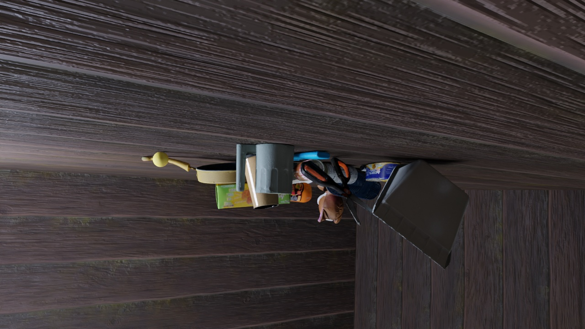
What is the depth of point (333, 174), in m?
1.25
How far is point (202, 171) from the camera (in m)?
1.20
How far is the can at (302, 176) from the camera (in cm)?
119.7
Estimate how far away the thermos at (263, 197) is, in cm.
101.3
